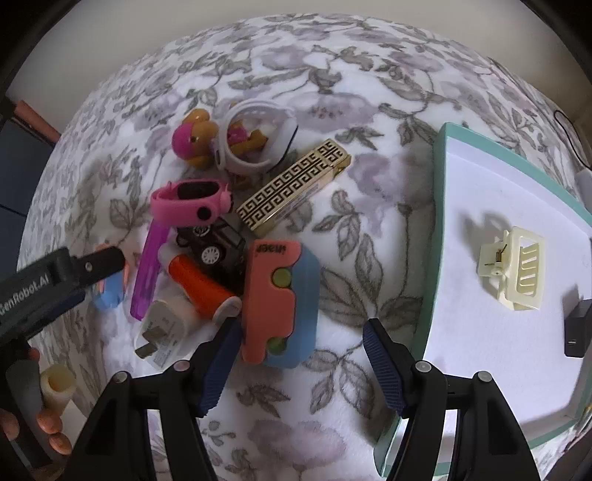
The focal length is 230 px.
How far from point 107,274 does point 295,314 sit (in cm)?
12.3

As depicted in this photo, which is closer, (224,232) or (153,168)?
(224,232)

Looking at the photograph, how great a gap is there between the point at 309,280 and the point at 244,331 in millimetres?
44

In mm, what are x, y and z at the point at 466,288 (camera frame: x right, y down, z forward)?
(108, 18, 119)

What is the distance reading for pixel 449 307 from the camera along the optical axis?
0.389 feet

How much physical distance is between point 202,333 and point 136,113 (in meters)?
0.309

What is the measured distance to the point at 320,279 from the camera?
135 mm

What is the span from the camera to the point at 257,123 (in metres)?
0.163

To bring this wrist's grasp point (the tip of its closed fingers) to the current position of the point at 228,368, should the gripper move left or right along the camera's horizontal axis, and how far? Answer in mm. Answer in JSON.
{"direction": "left", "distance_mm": 33}

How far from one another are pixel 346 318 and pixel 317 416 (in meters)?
0.067

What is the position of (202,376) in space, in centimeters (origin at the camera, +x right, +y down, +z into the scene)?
(-3.5, 4.1, 6.8)

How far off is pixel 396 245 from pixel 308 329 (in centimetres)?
7.4

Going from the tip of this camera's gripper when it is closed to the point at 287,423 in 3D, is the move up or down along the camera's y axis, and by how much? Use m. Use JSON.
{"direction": "down", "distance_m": 0.069}

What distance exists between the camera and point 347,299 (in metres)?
0.132

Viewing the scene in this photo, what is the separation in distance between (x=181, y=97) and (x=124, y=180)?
11.7 centimetres

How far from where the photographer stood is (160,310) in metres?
0.113

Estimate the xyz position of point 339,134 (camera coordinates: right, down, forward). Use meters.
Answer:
(0.029, -0.095, 0.151)

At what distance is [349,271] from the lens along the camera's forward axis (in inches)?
5.29

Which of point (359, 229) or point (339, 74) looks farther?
point (339, 74)

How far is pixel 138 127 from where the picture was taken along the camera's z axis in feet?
0.629

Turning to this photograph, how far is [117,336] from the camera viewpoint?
0.147 m

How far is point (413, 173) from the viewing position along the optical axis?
0.139 meters

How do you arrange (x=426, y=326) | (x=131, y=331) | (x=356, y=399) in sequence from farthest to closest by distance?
(x=131, y=331), (x=356, y=399), (x=426, y=326)

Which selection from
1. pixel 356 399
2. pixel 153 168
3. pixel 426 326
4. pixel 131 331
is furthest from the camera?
pixel 153 168

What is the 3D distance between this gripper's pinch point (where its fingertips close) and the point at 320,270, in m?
0.034

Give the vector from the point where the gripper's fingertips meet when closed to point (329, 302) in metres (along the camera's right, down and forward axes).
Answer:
(0.016, -0.012, 0.003)
